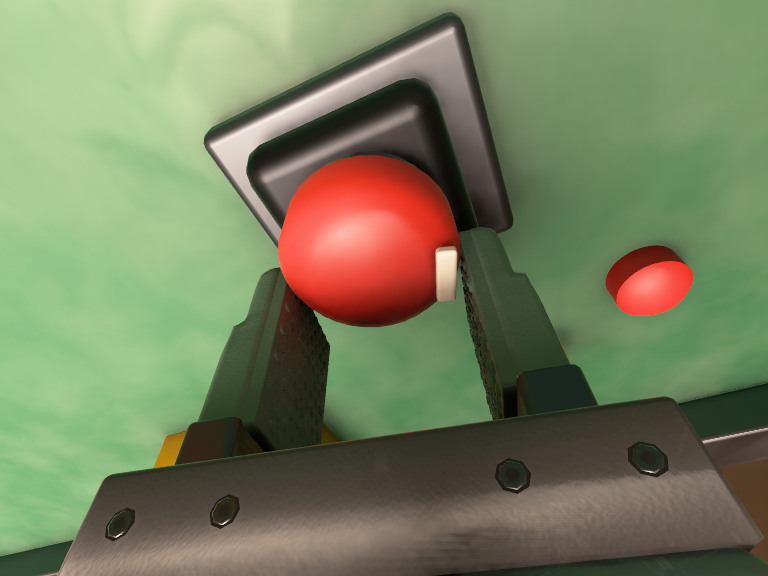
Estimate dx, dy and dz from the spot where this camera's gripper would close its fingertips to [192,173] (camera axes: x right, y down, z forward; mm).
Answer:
(-69, -43, 16)

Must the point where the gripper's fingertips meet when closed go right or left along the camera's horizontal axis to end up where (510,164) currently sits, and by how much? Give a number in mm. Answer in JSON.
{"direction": "right", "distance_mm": 44}

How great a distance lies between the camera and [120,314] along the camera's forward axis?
0.628ft

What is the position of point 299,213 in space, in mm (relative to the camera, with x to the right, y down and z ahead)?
(-20, -18, 98)

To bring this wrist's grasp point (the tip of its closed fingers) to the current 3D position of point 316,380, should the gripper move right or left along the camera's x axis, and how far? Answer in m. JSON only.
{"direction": "left", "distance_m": 0.021}

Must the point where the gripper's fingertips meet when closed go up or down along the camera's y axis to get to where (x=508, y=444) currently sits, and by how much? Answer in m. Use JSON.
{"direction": "down", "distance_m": 0.021}

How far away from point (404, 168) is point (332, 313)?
4.2 cm

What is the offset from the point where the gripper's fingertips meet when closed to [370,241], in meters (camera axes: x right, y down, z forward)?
(-0.004, -0.013, -0.035)

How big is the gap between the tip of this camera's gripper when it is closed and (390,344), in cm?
8.2

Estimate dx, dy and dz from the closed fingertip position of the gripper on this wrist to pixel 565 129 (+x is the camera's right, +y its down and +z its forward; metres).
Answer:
(0.061, -0.056, 0.009)

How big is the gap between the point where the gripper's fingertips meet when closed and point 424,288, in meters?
0.03

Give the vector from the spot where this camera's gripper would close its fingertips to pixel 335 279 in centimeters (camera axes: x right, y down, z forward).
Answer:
(-1.3, -0.4, -2.8)

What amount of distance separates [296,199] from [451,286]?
4.4cm

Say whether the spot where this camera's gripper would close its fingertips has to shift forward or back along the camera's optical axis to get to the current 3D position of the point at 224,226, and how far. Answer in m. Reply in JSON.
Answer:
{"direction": "forward", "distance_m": 0.031}

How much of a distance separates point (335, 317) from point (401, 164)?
1.74 inches

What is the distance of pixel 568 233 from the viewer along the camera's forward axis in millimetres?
168

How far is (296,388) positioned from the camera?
4.20 inches

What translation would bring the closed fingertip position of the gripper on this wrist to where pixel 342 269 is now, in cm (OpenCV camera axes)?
(-1.1, -0.7, -3.0)

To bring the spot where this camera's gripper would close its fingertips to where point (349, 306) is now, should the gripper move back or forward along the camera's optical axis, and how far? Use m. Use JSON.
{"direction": "back", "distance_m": 0.022}

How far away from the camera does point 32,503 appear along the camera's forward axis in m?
0.32
